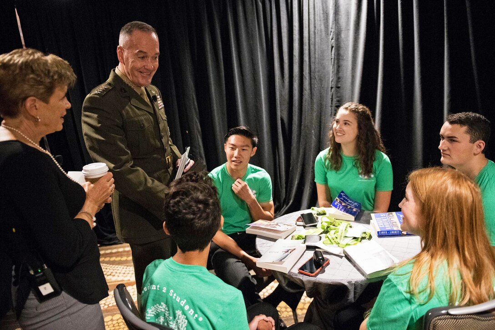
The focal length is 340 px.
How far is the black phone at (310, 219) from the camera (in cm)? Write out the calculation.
Edges: (301, 219), (317, 219)
Physical size parallel to the image plane ≈ 9.8 cm
Size in the image = 317 - 301 = 16 px
Distance = focal length · physical size / size in the image = 340 · 9.8 / 16 = 208.3 cm
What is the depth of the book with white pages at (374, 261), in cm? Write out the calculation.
Edges: (357, 244), (387, 274)
Physical size parallel to the image plane ≈ 20.5 cm
Size in the image = √((387 - 357)² + (274 - 244)²) = 42 px
Distance = focal length · physical size / size in the image = 340 · 20.5 / 42 = 166.0 cm
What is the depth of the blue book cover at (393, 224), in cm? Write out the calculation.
Edges: (370, 214), (411, 234)
Physical size parallel to the image plane ≈ 26.1 cm
Size in the image = √((411 - 370)² + (234 - 214)²) = 46 px
Distance = focal length · physical size / size in the image = 340 · 26.1 / 46 = 192.9 cm
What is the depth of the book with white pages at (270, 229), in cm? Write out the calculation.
Edges: (248, 224), (291, 233)
Physical size parallel to the image plane ≈ 26.1 cm
Size in the image = √((291 - 248)² + (233 - 224)²) = 44 px
Distance = focal length · physical size / size in the image = 340 · 26.1 / 44 = 201.7 cm
